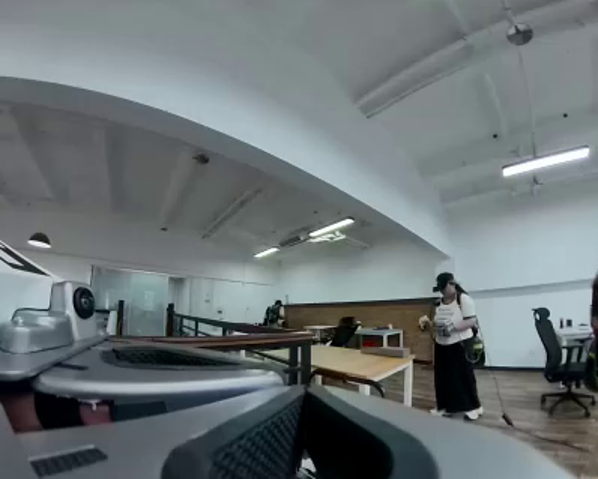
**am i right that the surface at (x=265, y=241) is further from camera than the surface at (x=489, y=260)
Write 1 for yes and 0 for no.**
1

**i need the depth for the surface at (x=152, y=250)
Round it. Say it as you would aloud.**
Five hundred forty-eight centimetres.

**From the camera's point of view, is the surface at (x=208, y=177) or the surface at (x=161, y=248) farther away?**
The surface at (x=161, y=248).

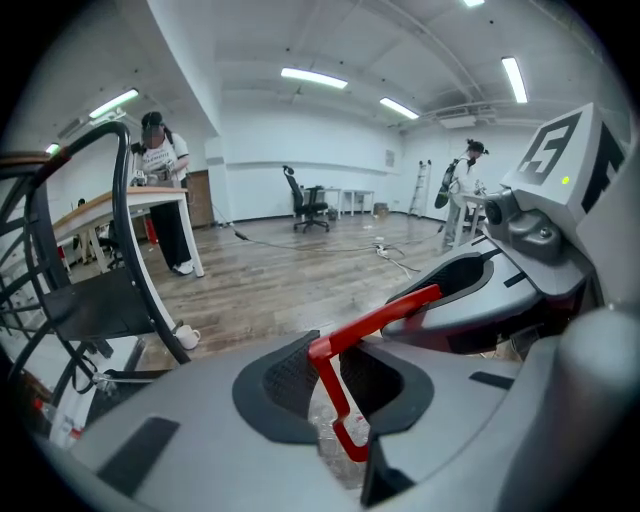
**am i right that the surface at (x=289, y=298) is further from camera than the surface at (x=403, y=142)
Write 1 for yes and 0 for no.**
0

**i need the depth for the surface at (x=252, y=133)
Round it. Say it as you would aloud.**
Two hundred seventy-seven centimetres.

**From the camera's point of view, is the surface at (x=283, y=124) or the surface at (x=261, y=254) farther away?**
The surface at (x=283, y=124).

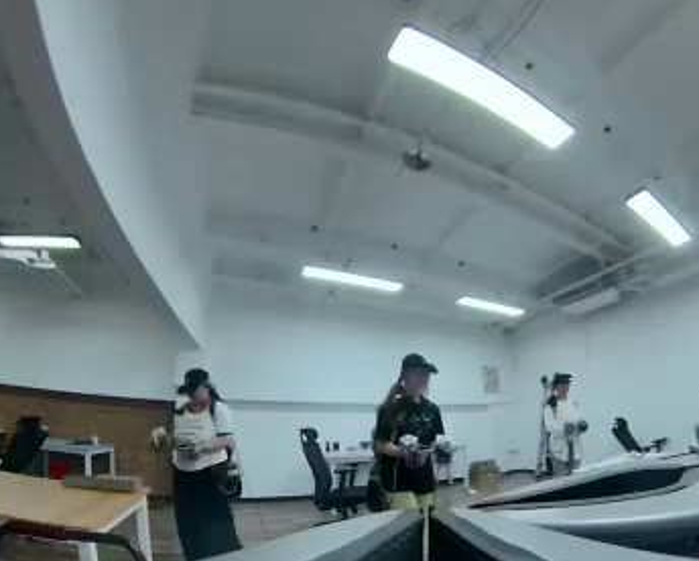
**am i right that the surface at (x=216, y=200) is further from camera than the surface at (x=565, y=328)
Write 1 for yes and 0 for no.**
0

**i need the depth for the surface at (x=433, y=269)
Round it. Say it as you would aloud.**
Four hundred twenty-nine centimetres.

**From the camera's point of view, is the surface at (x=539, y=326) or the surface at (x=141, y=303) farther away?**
The surface at (x=539, y=326).

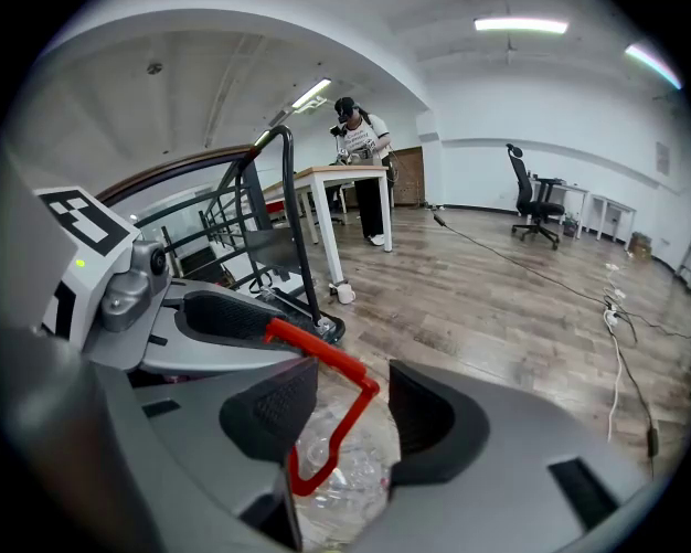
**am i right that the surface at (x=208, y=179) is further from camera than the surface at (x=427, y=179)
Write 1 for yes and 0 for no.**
1

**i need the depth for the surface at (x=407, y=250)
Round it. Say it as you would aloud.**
One hundred fifty centimetres.

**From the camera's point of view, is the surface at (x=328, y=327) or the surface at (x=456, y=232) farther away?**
The surface at (x=456, y=232).

